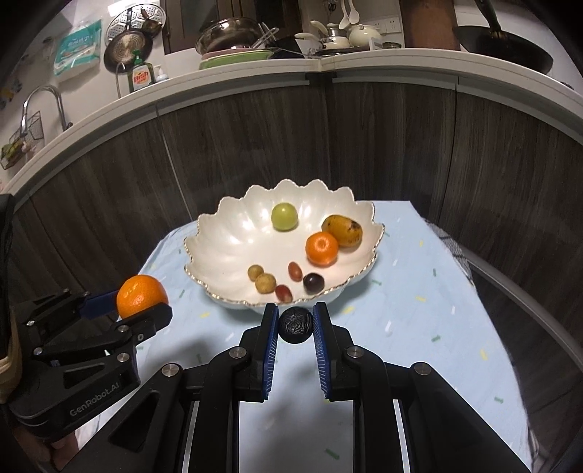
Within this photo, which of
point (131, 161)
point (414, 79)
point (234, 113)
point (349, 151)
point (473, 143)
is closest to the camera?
point (473, 143)

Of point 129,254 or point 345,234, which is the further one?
point 129,254

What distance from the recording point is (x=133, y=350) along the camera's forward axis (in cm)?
8.7

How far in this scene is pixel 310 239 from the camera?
0.314 m

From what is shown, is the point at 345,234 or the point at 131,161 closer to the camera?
the point at 345,234

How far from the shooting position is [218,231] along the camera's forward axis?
1.195ft

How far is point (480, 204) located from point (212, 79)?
23.22 inches

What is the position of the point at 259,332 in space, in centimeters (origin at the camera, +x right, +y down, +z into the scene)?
(-1.5, 3.4, 8.9)

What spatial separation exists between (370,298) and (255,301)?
14.7 centimetres

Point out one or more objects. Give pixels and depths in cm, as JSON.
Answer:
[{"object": "white counter", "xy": [255, 72], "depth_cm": 38.6}, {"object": "small wrinkled black fruit", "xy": [295, 325], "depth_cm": 10.7}]

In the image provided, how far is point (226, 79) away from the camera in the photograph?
0.366m

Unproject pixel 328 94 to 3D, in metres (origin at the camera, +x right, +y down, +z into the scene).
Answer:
(0.092, -0.434, 0.510)

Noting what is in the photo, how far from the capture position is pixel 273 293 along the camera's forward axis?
290 millimetres

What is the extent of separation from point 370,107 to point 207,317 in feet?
1.752

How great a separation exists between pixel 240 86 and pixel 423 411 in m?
0.581

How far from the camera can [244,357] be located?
0.071m

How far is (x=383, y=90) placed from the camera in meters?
0.366

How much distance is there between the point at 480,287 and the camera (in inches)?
14.15
